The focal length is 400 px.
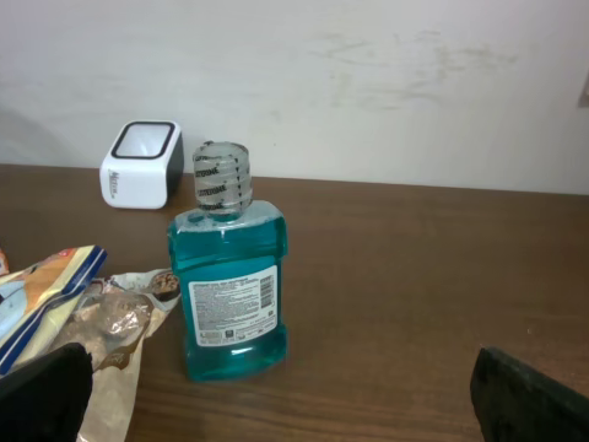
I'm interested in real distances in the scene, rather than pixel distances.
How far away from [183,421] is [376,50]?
19.15 inches

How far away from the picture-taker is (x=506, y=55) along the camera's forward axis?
521 millimetres

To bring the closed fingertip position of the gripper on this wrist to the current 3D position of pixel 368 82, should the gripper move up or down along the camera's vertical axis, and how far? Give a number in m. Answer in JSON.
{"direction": "up", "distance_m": 0.226}

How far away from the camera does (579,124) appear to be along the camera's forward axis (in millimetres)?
554

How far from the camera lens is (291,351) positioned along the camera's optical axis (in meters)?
0.320

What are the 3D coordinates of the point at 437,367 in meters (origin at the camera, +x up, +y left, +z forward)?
(-0.113, -0.110, 0.310)

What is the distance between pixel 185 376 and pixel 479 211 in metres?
0.432

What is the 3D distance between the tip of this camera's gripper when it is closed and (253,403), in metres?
0.208

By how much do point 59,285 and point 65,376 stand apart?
245mm

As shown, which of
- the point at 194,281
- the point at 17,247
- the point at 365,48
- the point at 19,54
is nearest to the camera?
the point at 194,281

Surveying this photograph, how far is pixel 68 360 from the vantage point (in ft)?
0.277

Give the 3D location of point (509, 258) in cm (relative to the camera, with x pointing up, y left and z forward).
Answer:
(-4.1, -23.7, 44.6)

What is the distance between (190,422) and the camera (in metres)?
0.264

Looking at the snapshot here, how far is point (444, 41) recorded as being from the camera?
0.519 meters

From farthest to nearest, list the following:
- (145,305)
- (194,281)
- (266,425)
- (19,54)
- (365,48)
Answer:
(19,54) > (365,48) > (145,305) > (266,425) > (194,281)

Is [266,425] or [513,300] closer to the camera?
[266,425]

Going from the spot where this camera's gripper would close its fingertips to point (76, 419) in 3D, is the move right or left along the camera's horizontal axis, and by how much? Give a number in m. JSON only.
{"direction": "left", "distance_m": 0.046}

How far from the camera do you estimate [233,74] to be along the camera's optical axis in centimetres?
56.6

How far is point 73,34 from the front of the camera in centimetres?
56.0

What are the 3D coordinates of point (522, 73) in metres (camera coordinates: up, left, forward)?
(0.194, -0.298, 0.529)

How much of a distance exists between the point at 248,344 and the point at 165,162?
1.038 feet

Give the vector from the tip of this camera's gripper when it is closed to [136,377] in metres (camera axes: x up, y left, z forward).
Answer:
(-0.069, 0.101, 0.164)

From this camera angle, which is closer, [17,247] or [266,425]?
[266,425]

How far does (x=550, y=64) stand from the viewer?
52.1cm

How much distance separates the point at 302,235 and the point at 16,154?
542mm

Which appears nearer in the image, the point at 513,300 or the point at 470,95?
the point at 513,300

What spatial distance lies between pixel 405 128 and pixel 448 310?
0.303 metres
